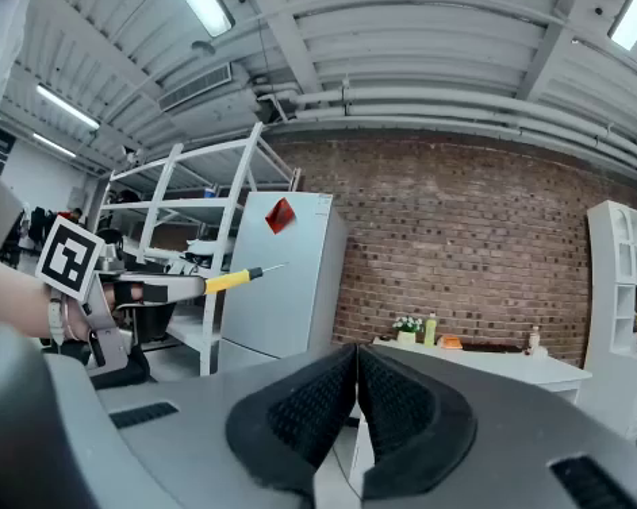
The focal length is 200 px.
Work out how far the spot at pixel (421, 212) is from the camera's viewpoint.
139 cm
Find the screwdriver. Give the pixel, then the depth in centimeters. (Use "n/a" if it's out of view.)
(240, 277), 30 cm
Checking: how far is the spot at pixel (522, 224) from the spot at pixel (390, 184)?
112 cm
